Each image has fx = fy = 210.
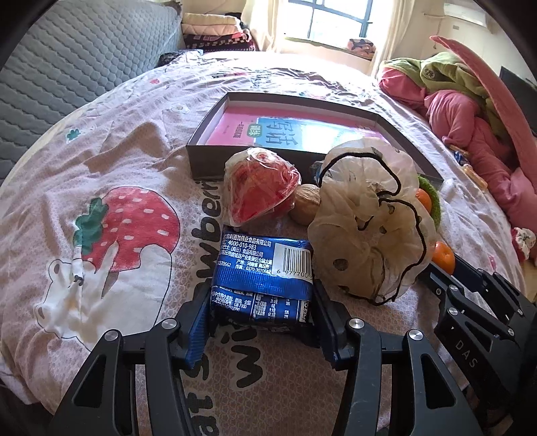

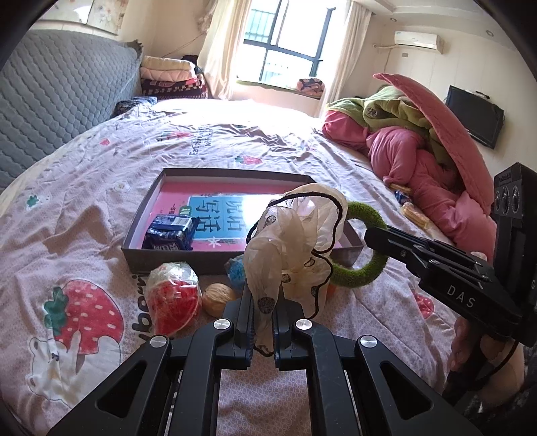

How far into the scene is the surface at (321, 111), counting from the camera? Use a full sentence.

Relative to the camera, the surface at (321, 111) sits at a depth of 258.4 centimeters.

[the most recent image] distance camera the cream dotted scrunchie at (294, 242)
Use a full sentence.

In camera coordinates, the cream dotted scrunchie at (294, 242) has a depth of 10.5 centimeters.

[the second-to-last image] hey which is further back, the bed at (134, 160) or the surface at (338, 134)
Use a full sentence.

Checking the bed at (134, 160) against the surface at (338, 134), the farther from the camera turns out to be the surface at (338, 134).

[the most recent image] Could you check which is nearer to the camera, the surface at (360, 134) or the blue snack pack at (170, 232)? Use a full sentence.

When the surface at (360, 134) and the blue snack pack at (170, 232) are compared by distance to the camera, the closer is the blue snack pack at (170, 232).

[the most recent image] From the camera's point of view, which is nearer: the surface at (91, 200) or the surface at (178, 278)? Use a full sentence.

Comparing the surface at (91, 200) and the surface at (178, 278), the smaller distance from the camera belongs to the surface at (178, 278).

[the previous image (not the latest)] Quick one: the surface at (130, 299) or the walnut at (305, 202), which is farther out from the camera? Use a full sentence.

Of the walnut at (305, 202) and the surface at (130, 299), the camera is farther from the walnut at (305, 202).

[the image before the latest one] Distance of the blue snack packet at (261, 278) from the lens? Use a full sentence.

From where the picture was taken, the blue snack packet at (261, 278) is about 10.0 centimeters away.

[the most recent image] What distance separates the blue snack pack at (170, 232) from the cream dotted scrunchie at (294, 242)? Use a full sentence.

The distance of the blue snack pack at (170, 232) from the cream dotted scrunchie at (294, 242) is about 17.2 centimeters.

